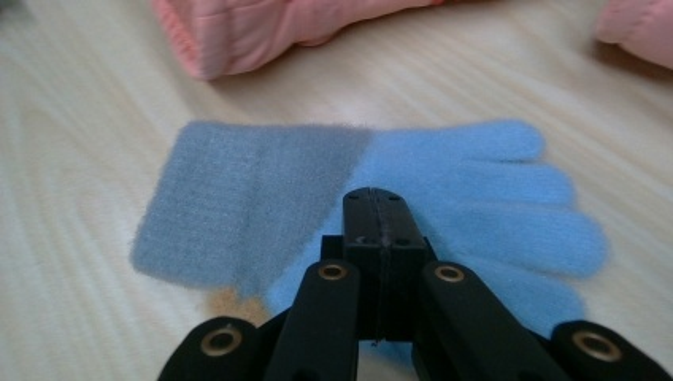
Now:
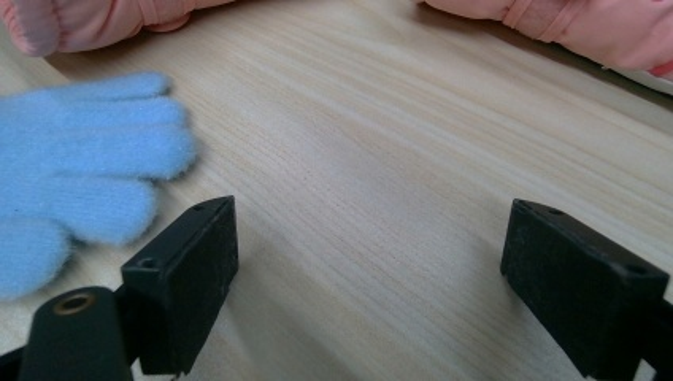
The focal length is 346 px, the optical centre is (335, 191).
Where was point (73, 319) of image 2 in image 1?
on the gripper
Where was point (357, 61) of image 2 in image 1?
[520, 106]
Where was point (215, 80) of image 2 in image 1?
[362, 111]
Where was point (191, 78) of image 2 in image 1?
[337, 106]
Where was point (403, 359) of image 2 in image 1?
out of view
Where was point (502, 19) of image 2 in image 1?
out of view
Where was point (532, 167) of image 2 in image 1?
out of view
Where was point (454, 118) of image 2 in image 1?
[632, 197]
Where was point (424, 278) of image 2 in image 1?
out of view
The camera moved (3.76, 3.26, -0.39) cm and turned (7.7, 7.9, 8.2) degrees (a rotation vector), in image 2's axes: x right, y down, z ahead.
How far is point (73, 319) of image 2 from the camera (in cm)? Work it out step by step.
Same point in image 1: it moves with the camera, so can't triangulate
Estimated depth: about 5.2 cm
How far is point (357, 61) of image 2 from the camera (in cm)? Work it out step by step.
Same point in image 1: (520, 106)
Lens distortion: small
With the camera's turn undone = (520, 106) rotated by (-7.7, -7.9, -8.2) degrees = (449, 137)
Shift in x = 449 - 357 = 92 px
Pixels from centre = 449 - 335 = 114 px
Depth = (focal length * move right - pixels from centre * move ahead) / shift = (346 * 3.76 - 114 * (-0.39)) / 92 = (1300.96 - (-44.46)) / 92 = 1345.42 / 92 = 14.6 cm
